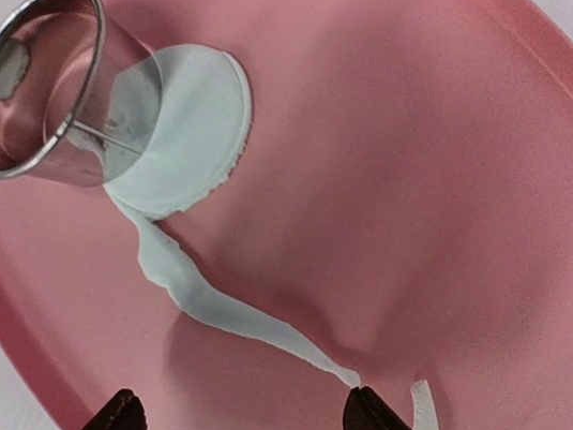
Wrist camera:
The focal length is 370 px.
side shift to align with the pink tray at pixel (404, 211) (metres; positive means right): +0.043
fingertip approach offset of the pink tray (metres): 0.030
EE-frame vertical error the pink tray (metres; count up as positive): +0.045
